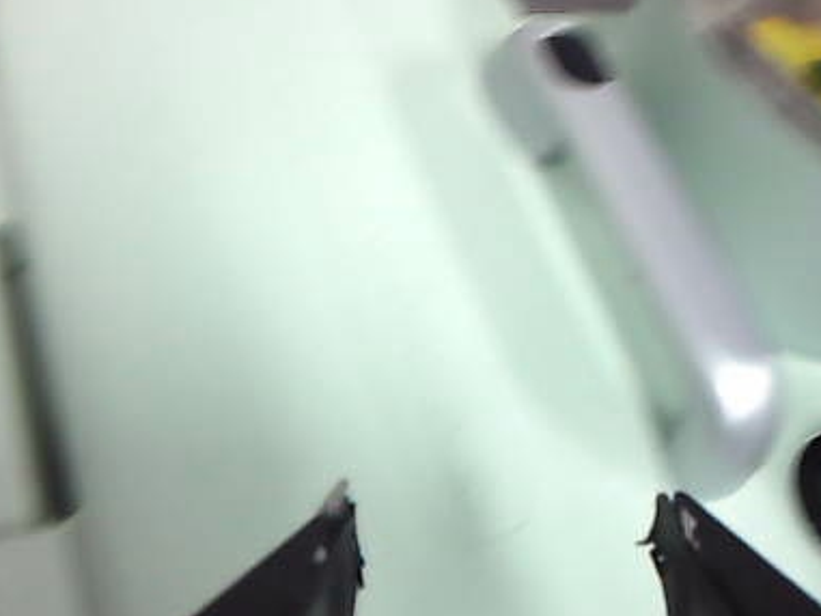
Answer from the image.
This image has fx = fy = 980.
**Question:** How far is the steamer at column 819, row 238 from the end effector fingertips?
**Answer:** ~7.5 in.

